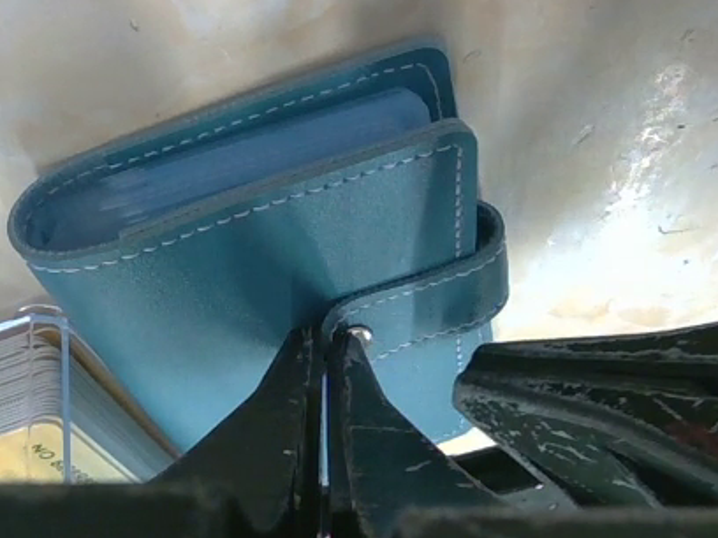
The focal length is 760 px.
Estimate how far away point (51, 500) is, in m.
0.033
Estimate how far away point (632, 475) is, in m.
0.118
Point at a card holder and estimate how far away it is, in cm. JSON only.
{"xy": [280, 213], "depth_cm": 12.4}
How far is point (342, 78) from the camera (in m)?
0.123
